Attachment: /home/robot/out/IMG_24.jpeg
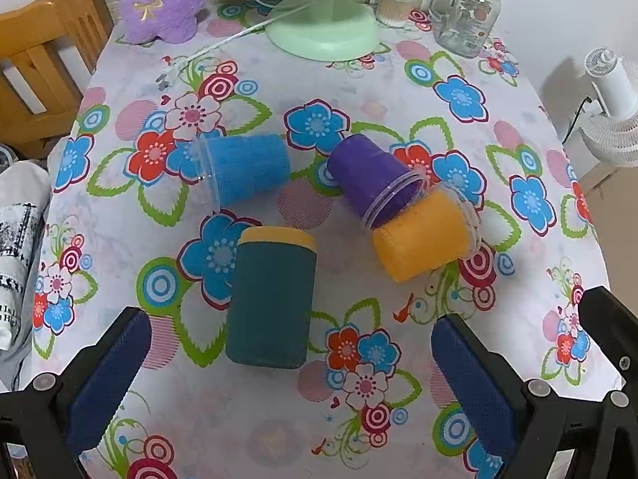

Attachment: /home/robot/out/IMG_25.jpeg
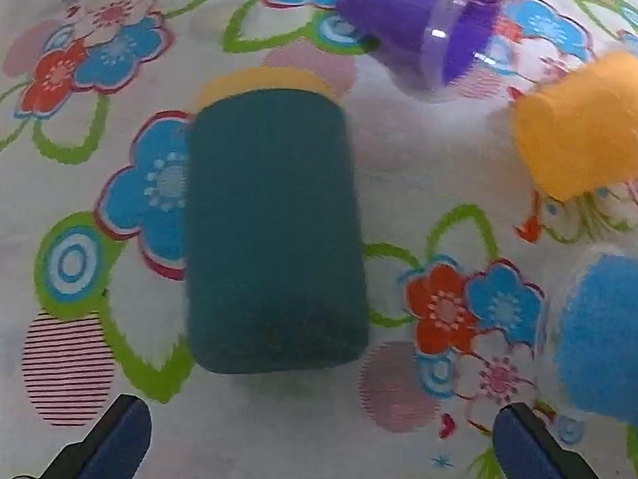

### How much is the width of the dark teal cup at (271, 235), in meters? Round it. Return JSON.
{"estimate_m": 0.06}

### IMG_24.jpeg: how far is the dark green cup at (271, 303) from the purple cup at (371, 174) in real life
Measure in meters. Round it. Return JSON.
{"estimate_m": 0.14}

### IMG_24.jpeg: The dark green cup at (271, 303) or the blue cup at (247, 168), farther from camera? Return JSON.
{"estimate": "blue cup"}

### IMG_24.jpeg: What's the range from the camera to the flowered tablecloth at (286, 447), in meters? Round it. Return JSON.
{"estimate_m": 0.25}

